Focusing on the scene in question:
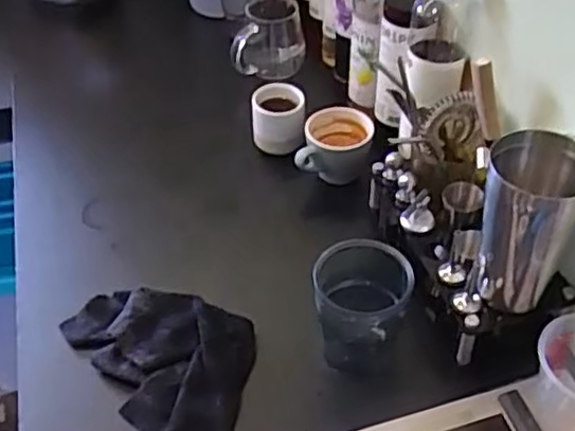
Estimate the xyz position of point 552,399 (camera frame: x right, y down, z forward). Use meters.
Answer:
(0.240, 0.167, 0.628)

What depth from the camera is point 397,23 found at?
783 mm

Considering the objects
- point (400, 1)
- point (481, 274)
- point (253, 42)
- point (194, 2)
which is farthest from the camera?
point (194, 2)

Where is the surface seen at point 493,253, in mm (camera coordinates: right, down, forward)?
(187, 34, 625)

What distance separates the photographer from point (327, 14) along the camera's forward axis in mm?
1033

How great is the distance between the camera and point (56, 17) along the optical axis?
1230 millimetres

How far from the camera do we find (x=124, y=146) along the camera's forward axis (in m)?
0.93

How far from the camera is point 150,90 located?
3.545 ft

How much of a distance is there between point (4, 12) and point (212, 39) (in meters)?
0.41

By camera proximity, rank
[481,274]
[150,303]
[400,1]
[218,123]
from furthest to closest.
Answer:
[218,123], [400,1], [150,303], [481,274]

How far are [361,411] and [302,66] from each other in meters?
0.61

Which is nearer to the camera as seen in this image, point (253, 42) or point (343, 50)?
point (343, 50)

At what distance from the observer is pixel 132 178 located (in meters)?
0.88

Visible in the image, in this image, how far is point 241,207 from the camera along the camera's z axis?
876mm

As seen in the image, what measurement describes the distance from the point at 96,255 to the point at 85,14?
54.9 cm

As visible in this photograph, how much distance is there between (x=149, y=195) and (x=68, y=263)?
0.13 metres

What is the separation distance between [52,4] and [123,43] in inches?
5.31

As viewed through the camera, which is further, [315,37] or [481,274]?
[315,37]

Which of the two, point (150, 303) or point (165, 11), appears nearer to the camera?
point (150, 303)

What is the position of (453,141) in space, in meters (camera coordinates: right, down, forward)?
(0.184, -0.082, 0.759)

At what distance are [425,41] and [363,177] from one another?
184mm

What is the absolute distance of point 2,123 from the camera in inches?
40.23

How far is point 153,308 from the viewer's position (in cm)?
72.6
